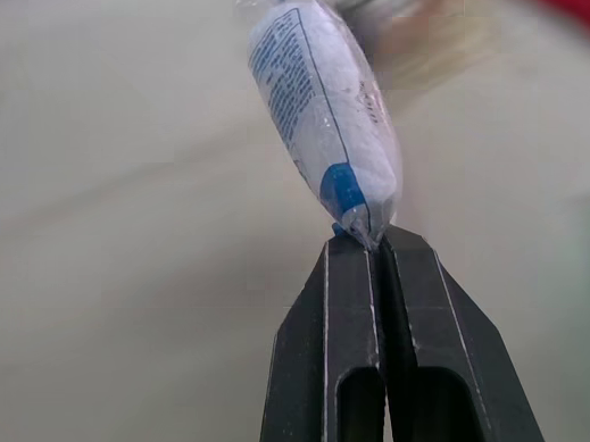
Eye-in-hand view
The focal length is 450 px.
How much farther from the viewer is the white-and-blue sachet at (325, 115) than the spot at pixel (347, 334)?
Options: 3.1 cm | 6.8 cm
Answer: 3.1 cm
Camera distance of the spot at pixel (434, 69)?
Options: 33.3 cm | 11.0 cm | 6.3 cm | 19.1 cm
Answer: 19.1 cm
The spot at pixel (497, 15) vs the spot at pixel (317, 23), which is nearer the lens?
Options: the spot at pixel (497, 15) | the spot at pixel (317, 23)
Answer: the spot at pixel (317, 23)
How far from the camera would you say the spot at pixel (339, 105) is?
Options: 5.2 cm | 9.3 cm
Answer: 9.3 cm
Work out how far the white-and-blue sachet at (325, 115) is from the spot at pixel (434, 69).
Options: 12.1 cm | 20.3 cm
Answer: 12.1 cm
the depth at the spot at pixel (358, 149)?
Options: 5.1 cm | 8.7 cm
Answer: 8.7 cm
